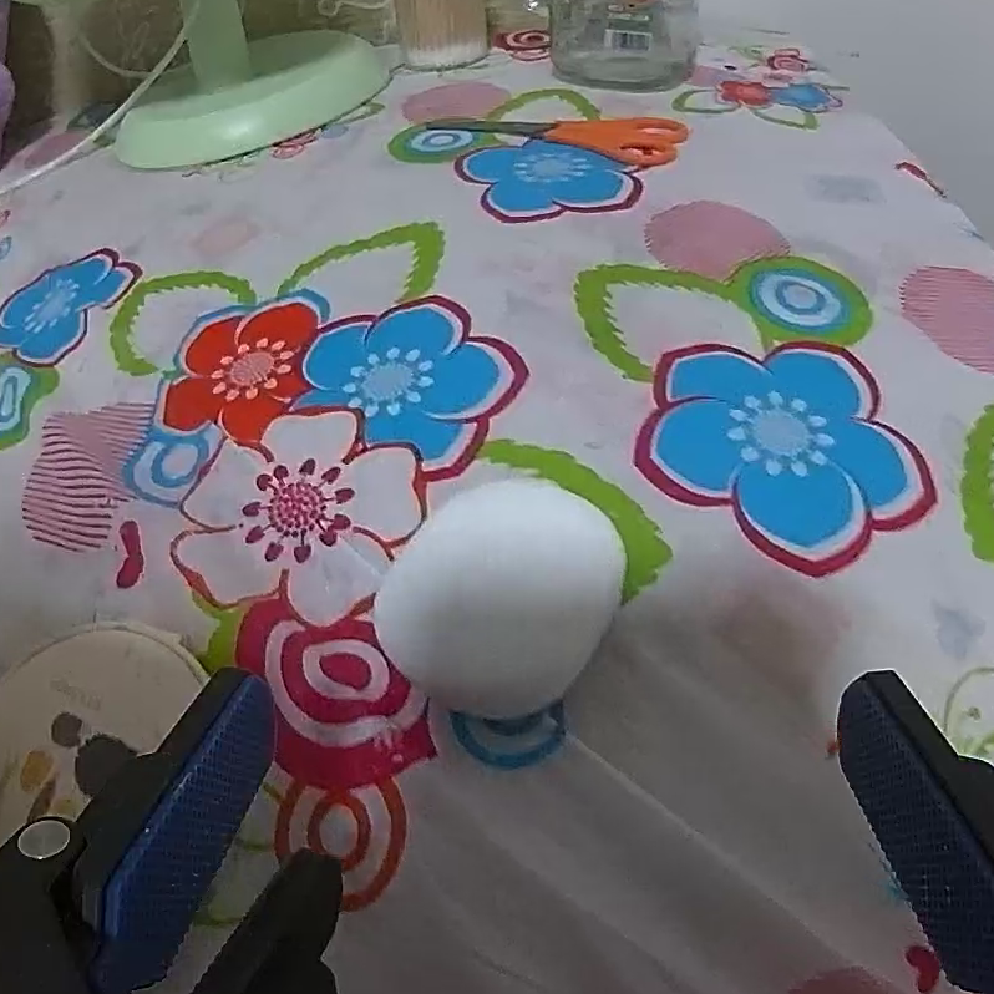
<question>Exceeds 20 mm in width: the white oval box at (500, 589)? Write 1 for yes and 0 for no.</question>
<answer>1</answer>
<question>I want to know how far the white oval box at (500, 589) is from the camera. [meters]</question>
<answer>0.153 m.</answer>
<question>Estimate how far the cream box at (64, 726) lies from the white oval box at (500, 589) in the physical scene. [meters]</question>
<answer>Straight line: 0.106 m.</answer>
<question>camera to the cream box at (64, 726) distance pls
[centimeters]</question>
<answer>Estimated at 14.1 cm.</answer>
